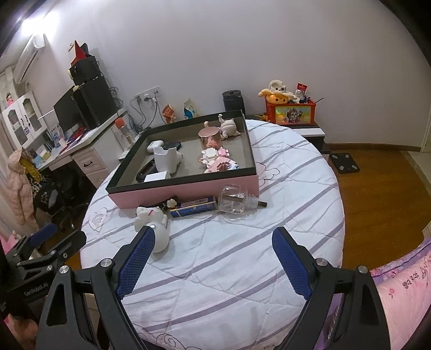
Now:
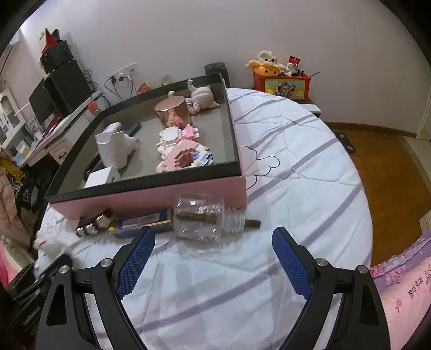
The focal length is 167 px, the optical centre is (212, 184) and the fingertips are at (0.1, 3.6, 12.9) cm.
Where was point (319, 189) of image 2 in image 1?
[303, 186]
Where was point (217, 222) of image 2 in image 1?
[242, 202]
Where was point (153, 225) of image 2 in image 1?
[203, 204]
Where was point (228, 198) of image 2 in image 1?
[249, 189]
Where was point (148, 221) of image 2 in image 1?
[200, 202]
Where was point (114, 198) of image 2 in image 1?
[180, 187]
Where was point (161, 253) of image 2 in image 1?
[207, 222]
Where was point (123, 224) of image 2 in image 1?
[181, 205]
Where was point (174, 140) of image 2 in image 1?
[213, 156]
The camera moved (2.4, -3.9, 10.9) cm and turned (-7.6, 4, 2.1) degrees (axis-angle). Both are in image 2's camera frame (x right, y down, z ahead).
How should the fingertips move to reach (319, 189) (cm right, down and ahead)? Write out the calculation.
In image 1: (303, 186)
Lens distortion: noticeable, but triangulation still works here
Without the rotation = (303, 186) rotated by (7.6, -4, -2.1) degrees = (289, 161)
Shift in x = 289 - 319 = -30 px
Pixels from centre = 289 - 212 = 77 px
Depth = (focal length * move right - pixels from centre * move ahead) / shift = (167 * 2.4 - 77 * 10.9) / (-30) = (400.8 - 839.3) / (-30) = -438.5 / (-30) = 14.6 cm
Right of the camera ≈ 11.0 cm
Down from the camera ≈ 0.5 cm
Offset = (right, down, depth) - fingertips = (11.0, 0.5, 14.6) - (0.1, 3.6, 12.9) = (10.9, -3.1, 1.7) cm
Between the fingers? no
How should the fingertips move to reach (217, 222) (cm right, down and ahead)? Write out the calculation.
In image 1: (242, 202)
Lens distortion: small
Without the rotation = (242, 202) rotated by (7.6, -4, -2.1) degrees = (230, 179)
Shift in y = 179 - 222 = -43 px
Pixels from centre = 179 - 184 = -5 px
Depth = (focal length * move down - pixels from centre * move ahead) / shift = (167 * (-3.9) - (-5) * 10.9) / (-43) = (-651.3 - (-54.5)) / (-43) = -596.8 / (-43) = 13.9 cm
Right of the camera = (x - centre x) * depth / focal length = (217 - 212) * 13.9 / 167 = 0.4 cm
Down from the camera = (y - centre y) * depth / focal length = (222 - 184) * 13.9 / 167 = 3.2 cm
Offset = (right, down, depth) - fingertips = (0.4, 3.2, 13.9) - (0.1, 3.6, 12.9) = (0.3, -0.4, 1.0) cm
Between the fingers? maybe
